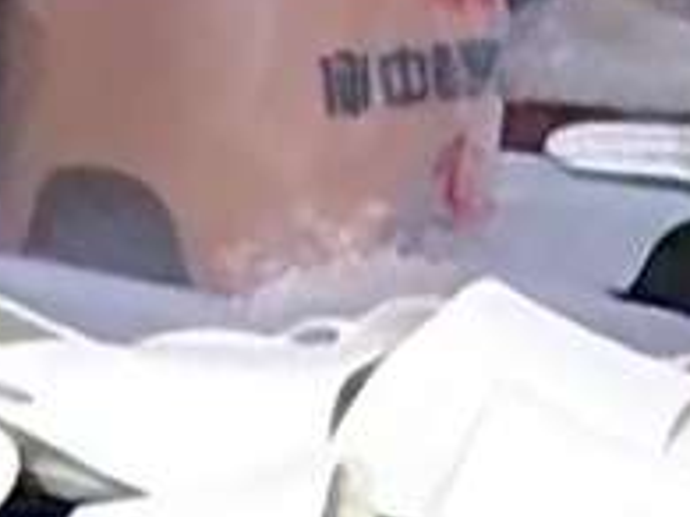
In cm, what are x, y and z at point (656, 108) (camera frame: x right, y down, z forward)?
(30.9, -14.9, 207.1)

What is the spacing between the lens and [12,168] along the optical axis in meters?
1.44

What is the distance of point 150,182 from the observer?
136.1 centimetres

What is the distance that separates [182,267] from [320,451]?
79.5cm

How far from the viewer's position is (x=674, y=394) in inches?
25.00

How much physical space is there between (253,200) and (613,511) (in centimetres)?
87.4

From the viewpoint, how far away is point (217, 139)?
4.393ft

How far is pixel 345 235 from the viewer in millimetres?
1382

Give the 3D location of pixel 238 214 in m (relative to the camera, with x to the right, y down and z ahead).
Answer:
(-0.068, -0.028, 1.363)

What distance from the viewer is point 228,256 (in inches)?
53.98

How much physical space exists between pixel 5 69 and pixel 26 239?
11.4 cm

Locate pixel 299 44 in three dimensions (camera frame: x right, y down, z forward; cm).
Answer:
(-2.8, -13.6, 134.8)

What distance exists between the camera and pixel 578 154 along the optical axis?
76.59 inches

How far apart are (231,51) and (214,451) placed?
70.4 centimetres

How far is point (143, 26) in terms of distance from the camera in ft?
4.40

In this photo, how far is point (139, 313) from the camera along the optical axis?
1332 millimetres
